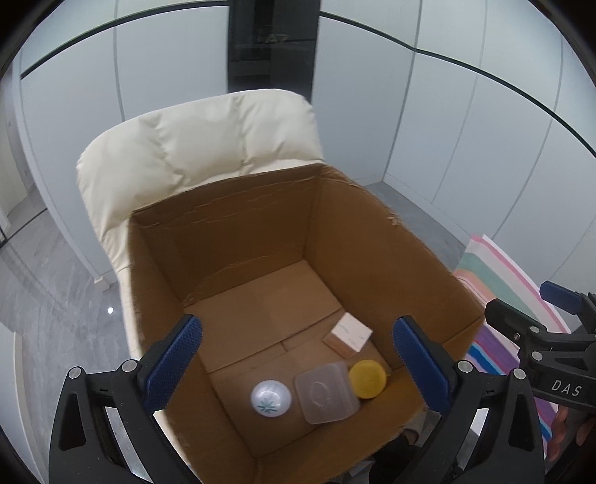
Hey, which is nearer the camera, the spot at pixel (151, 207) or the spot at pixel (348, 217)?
the spot at pixel (151, 207)
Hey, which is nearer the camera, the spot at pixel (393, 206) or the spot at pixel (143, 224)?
the spot at pixel (143, 224)
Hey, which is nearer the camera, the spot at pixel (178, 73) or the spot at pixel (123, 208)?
the spot at pixel (123, 208)
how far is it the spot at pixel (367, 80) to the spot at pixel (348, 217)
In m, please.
1.060 m
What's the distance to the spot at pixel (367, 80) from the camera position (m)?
0.898 m
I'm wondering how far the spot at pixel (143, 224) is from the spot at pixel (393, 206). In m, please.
1.438 m
